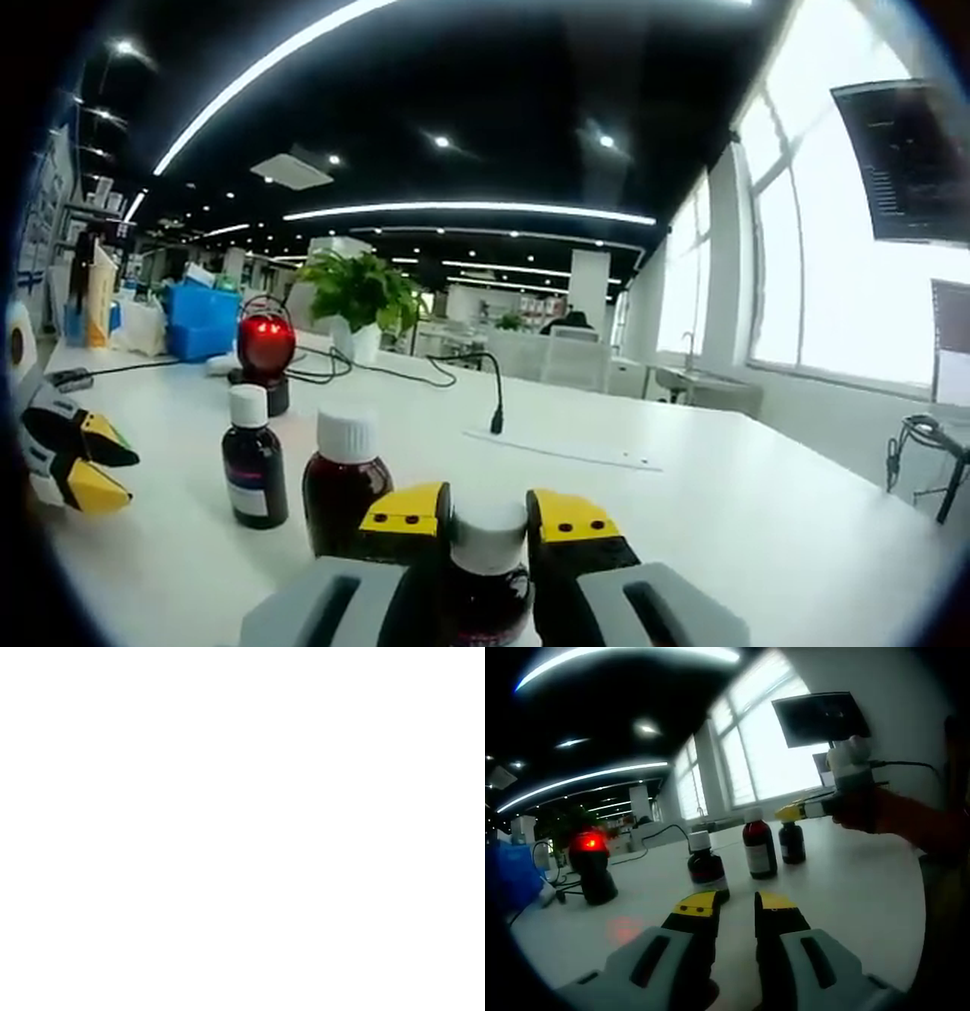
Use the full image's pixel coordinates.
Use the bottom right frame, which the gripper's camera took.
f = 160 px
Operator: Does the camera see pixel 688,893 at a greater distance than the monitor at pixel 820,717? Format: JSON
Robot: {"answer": false}
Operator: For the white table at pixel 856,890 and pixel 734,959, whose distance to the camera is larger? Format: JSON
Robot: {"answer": "white table at pixel 856,890"}
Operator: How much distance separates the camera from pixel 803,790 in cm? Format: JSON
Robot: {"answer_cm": 151.6}
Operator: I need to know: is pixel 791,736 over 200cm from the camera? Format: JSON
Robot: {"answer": false}
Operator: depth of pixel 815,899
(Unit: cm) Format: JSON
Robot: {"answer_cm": 16.7}
